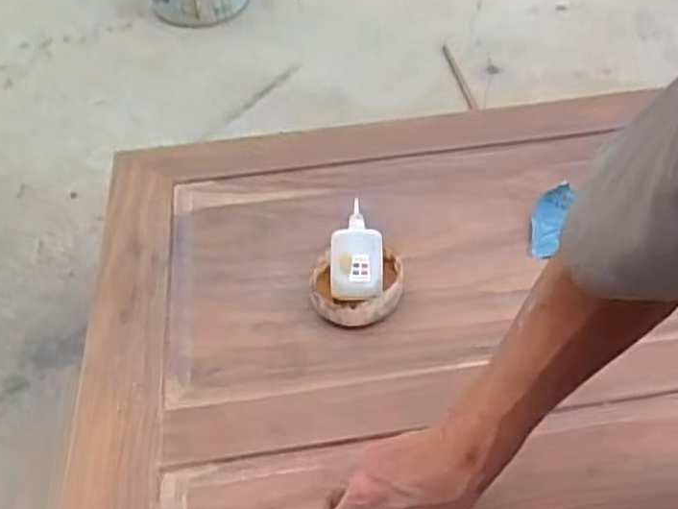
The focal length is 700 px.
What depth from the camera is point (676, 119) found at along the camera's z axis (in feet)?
1.05

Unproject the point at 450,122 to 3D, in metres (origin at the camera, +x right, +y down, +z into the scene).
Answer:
(0.162, -0.191, 1.002)

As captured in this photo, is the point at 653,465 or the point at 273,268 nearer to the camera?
the point at 653,465

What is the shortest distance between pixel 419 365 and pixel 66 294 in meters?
1.06

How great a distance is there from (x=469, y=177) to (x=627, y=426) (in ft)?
1.33

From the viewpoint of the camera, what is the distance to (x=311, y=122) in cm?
246.2

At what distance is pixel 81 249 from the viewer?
1648mm

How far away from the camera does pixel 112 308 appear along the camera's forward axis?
2.572ft

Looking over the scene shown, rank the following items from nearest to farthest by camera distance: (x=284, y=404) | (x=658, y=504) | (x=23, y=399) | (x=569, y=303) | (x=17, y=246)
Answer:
(x=569, y=303)
(x=658, y=504)
(x=284, y=404)
(x=23, y=399)
(x=17, y=246)

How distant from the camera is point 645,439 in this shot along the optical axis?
0.61m

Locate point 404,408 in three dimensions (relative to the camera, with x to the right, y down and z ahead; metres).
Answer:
(0.061, 0.142, 0.640)

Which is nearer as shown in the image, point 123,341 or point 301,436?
point 301,436

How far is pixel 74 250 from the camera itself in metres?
1.64

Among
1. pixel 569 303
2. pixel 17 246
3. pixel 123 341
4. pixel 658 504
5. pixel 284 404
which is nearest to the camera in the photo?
pixel 569 303

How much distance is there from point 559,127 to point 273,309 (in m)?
0.49

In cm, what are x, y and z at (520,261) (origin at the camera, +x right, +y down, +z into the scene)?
(20.2, 0.8, 77.2)

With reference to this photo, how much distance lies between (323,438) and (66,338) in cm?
91.9

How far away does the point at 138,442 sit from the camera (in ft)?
2.11

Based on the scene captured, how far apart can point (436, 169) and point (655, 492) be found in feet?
1.65

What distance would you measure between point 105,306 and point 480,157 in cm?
51.9

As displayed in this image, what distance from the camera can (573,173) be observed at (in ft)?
2.98

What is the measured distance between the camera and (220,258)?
83.4 centimetres

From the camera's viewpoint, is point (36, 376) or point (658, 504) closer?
point (658, 504)
